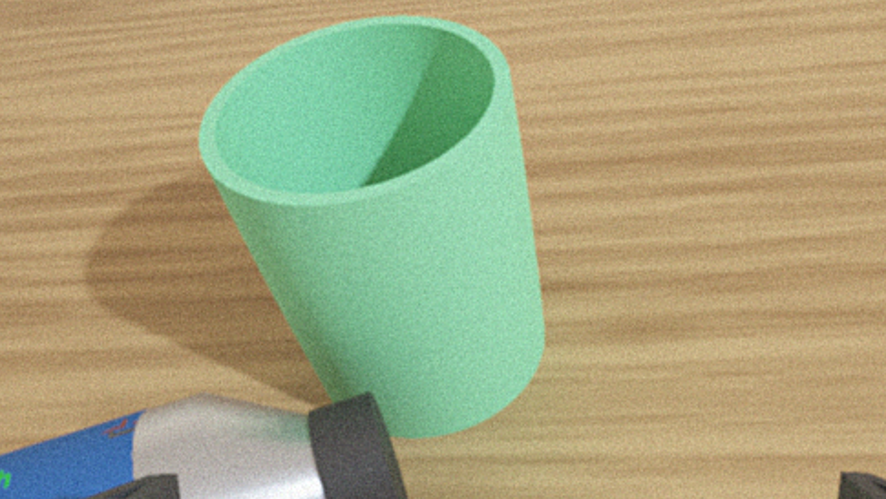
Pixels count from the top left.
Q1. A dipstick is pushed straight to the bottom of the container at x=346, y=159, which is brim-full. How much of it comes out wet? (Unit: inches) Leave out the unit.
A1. 2.8

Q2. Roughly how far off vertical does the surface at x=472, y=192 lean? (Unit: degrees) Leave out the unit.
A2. 1

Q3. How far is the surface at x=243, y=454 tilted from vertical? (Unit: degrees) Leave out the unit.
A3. 58

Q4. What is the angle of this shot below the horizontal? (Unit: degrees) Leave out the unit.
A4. 42

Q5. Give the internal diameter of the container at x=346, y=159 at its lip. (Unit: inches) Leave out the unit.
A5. 2.3

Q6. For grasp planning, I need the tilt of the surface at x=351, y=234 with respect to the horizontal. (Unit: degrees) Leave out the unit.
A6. 89

